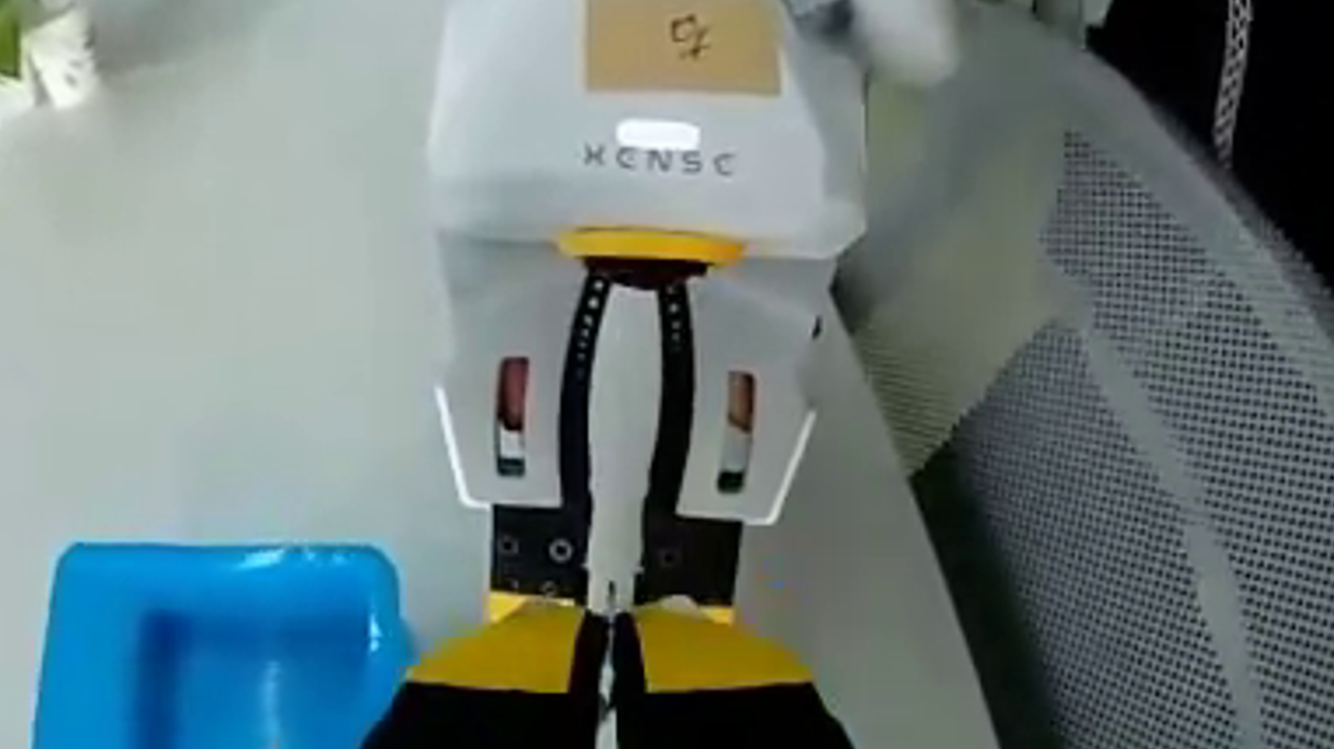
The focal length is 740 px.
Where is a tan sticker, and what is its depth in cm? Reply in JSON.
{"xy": [652, 36], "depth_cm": 9.4}
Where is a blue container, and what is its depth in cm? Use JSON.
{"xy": [211, 673], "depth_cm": 20.9}
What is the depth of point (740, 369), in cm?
15.6
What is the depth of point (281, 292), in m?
0.346
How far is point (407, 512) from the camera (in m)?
0.266
